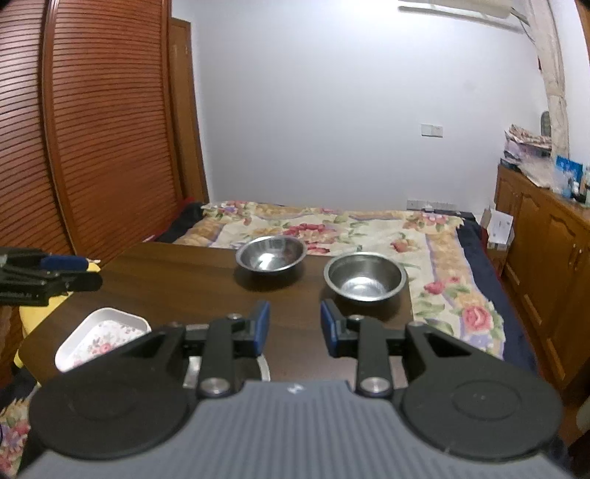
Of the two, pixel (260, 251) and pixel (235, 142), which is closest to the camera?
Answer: pixel (260, 251)
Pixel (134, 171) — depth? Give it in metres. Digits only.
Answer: 1.07
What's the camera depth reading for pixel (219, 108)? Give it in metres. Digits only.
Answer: 2.13
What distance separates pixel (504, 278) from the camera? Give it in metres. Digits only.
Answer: 1.50
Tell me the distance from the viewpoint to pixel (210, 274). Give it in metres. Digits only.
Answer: 0.51
